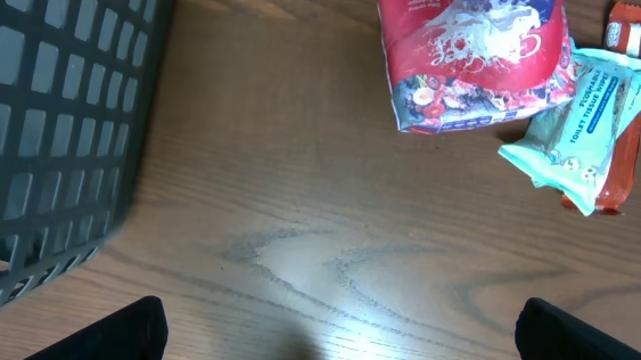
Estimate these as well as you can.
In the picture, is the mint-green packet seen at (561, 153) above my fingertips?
Yes.

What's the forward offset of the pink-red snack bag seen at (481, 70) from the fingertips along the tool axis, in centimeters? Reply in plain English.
Measured along the approach axis, the fingertips are short of the pink-red snack bag seen at (481, 70) by 20.7 centimeters.

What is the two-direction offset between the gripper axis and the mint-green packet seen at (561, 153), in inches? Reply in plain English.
The alignment correction needed for the mint-green packet seen at (561, 153) in the gripper's frame is 6.7 inches to the right and 1.1 inches down.

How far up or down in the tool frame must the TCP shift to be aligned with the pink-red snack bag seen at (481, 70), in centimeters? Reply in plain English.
The TCP, moving up or down in gripper coordinates to center on the pink-red snack bag seen at (481, 70), needs to go 3.2 centimeters up.

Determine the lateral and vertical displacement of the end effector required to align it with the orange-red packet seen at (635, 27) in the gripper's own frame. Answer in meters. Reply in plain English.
To line the gripper up with the orange-red packet seen at (635, 27) in its own frame, it should move 0.241 meters to the right and 0.058 meters up.

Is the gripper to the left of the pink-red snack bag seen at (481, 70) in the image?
yes

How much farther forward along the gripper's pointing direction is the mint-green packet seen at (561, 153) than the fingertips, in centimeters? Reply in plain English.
The fingertips would draw even with the mint-green packet seen at (561, 153) after a forward move of 19.2 centimeters.

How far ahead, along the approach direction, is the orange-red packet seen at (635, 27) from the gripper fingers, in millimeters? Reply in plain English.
The gripper's remaining advance to be level with the orange-red packet seen at (635, 27) is 254 millimeters.

